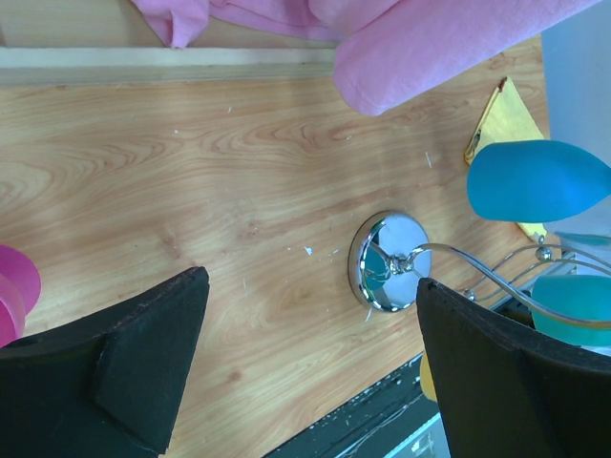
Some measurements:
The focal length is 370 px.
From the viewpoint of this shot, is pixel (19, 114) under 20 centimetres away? no
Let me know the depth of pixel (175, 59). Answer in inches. It's about 13 inches away.
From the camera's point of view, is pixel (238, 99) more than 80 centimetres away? no
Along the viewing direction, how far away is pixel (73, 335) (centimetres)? Its depth is about 8 centimetres.
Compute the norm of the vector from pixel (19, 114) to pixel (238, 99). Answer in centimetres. Close to 20 centimetres.
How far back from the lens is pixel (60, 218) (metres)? It's roughly 0.33 metres from the lens.
